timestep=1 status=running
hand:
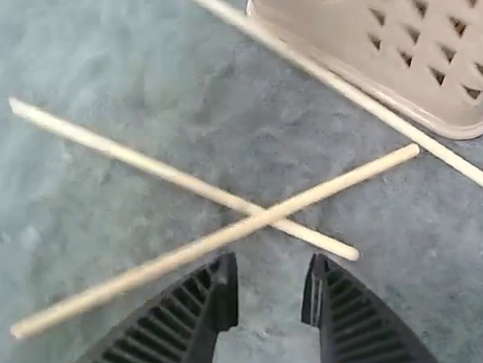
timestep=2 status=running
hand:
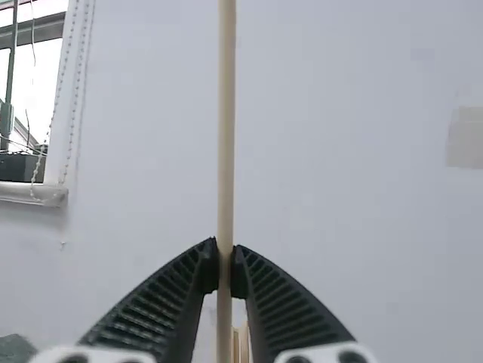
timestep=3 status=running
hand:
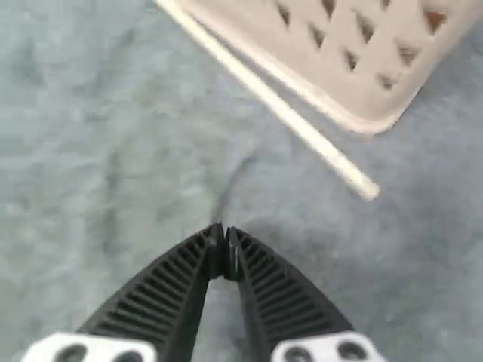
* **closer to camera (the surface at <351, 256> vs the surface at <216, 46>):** The surface at <351, 256>
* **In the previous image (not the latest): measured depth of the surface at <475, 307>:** 0.304m
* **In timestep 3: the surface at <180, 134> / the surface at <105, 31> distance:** 0.074m
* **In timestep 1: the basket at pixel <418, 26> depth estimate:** 0.173m
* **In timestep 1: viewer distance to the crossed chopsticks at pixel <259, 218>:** 0.219m
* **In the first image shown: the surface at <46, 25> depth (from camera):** 0.282m
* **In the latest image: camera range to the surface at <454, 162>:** 0.159m
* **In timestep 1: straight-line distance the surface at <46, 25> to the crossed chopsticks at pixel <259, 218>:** 0.174m
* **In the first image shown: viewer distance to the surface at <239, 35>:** 0.256m
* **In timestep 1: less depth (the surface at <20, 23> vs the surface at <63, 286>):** The surface at <63, 286>
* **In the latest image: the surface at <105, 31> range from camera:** 0.185m
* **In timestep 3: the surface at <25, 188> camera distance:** 0.157m
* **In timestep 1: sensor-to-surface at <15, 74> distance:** 0.273m
